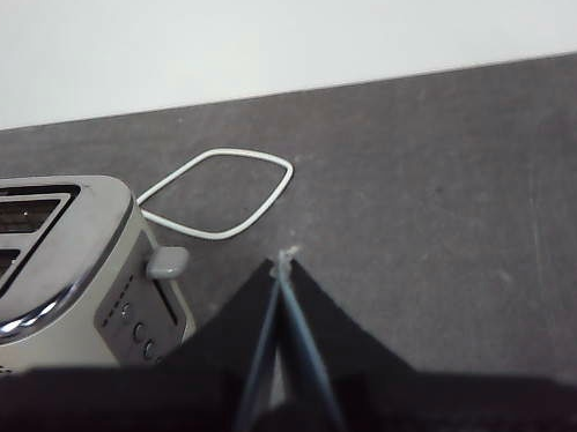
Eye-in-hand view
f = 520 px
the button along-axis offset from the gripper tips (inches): 7.4
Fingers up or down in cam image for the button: down
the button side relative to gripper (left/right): left
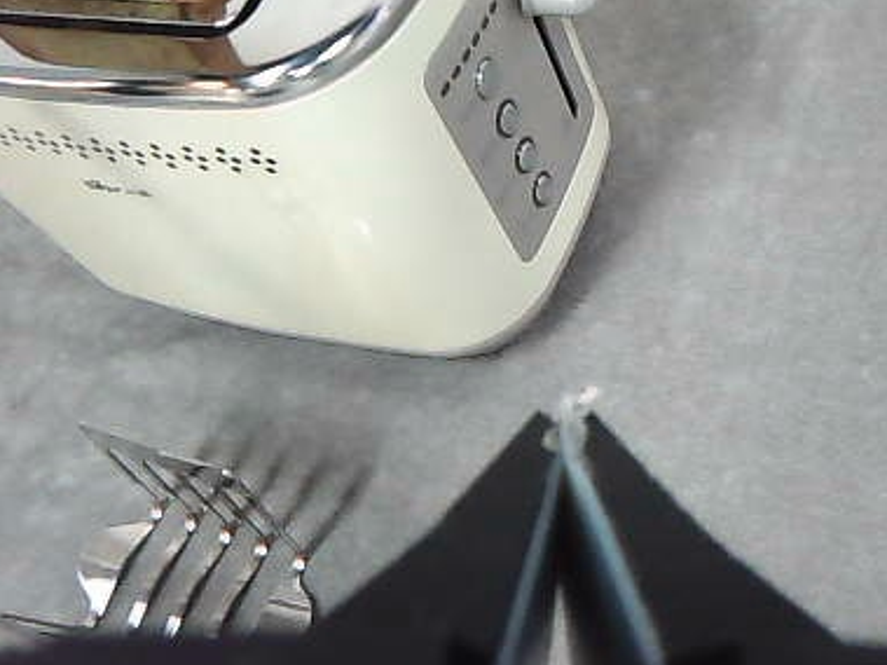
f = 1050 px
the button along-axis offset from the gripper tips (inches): 9.8
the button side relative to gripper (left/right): left
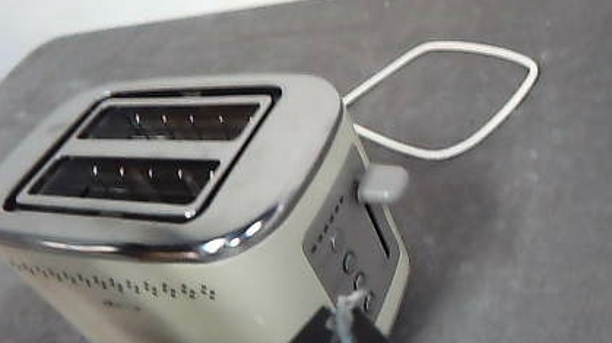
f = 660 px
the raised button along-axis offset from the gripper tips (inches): 9.4
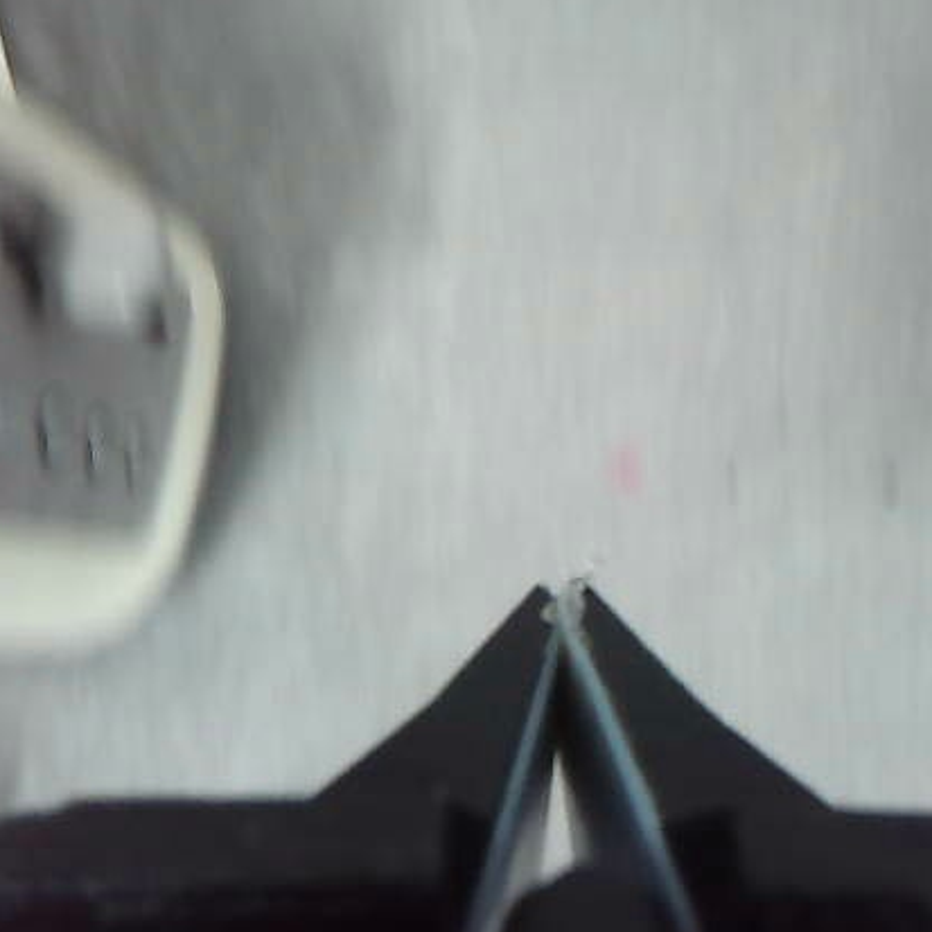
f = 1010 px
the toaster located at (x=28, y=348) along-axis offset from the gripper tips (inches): 4.7
